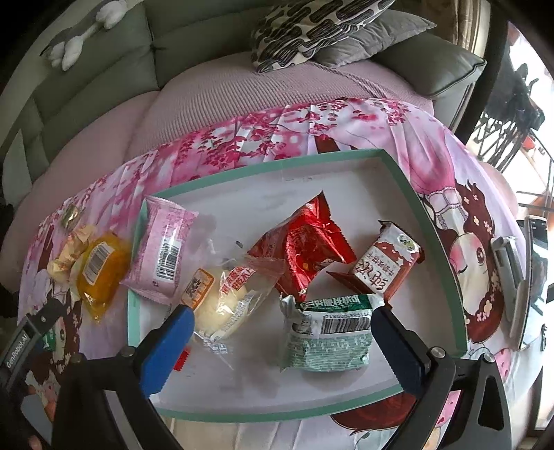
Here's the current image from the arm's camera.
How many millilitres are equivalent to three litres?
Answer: 3,000 millilitres
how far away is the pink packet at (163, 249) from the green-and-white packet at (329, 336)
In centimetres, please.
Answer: 15.5
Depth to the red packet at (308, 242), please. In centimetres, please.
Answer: 14.7
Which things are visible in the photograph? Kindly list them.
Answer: Tray, assorted packets, floral cloth, sofa, cushions, gripper fingers
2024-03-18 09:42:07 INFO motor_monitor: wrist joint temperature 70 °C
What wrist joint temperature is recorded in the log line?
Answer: 70 °C
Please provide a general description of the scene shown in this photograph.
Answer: A pale tray with a green rim rests on a pink floral cloth and holds several packets in assorted colours. Further packets lie on the cloth to the left, and a sofa with cushions stands behind. Dark gripper fingers intrude along the lower part of the view.
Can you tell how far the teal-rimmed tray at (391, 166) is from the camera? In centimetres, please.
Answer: 20.5
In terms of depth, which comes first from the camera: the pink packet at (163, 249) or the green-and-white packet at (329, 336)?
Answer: green-and-white packet
